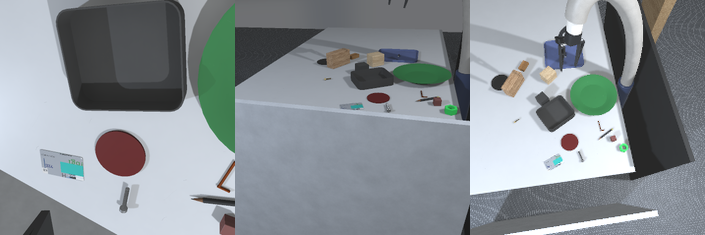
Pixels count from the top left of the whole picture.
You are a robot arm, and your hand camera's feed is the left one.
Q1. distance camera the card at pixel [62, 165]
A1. 52.2 centimetres.

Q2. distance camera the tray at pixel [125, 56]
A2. 38.9 centimetres.

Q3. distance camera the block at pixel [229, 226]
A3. 42.4 centimetres.

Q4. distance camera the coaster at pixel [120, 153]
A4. 46.2 centimetres.

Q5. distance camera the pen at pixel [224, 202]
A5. 42.8 centimetres.

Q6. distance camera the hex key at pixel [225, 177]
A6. 41.3 centimetres.

